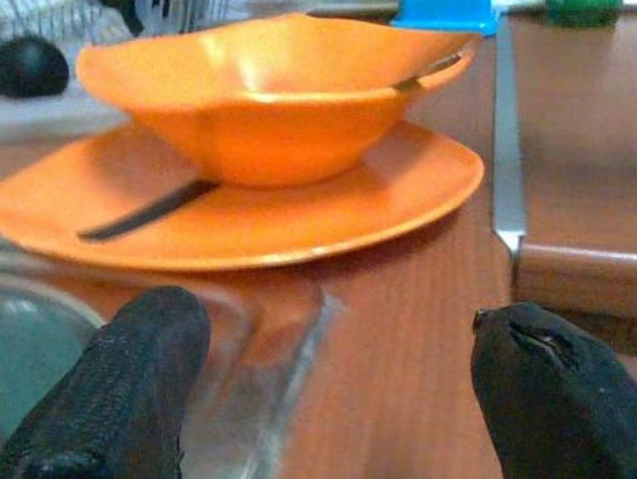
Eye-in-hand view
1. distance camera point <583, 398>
Approximately 6.8 centimeters.
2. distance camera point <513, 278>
Approximately 24.9 centimeters.
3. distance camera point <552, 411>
Approximately 7.2 centimeters.
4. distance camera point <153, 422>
Approximately 6.9 centimeters.
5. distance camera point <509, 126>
Approximately 36.4 centimeters.
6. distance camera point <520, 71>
Approximately 47.9 centimeters.
